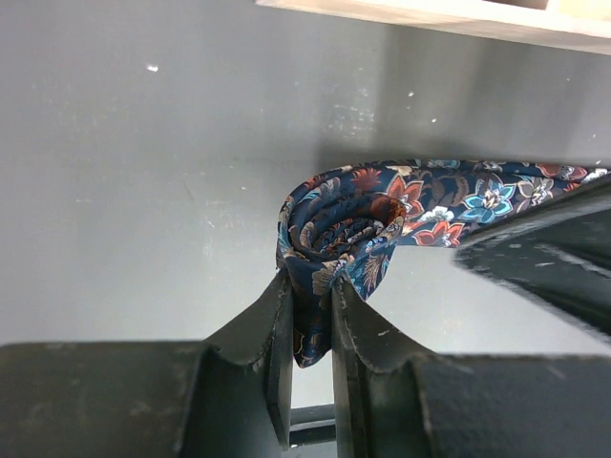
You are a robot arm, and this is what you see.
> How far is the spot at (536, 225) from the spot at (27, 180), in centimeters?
22.8 centimeters
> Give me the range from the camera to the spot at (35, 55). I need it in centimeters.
Maybe 15.8 centimeters.
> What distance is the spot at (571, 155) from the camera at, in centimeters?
The spot at (571, 155) sits about 24.1 centimeters away.
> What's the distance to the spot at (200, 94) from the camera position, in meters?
It's about 0.179 meters away.
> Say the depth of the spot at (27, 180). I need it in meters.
The camera is 0.177 meters from the spot at (27, 180).
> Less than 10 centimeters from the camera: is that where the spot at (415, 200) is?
No.
